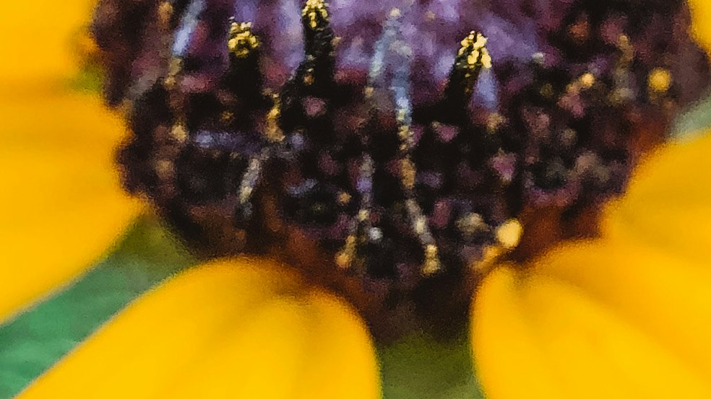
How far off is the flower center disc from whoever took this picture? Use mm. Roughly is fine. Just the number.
77
